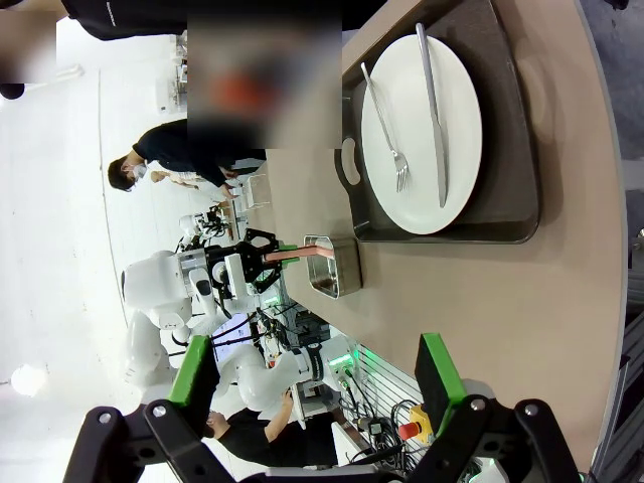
### Depth reading at the plate at 424,131, in m? Digits only.
0.436

### What's nearer the camera in this picture, the surface at 384,118 or the surface at 195,466?
surface at 195,466

### Along the viewing direction, how far away is the surface at 41,160, in m? Digits only.
3.892

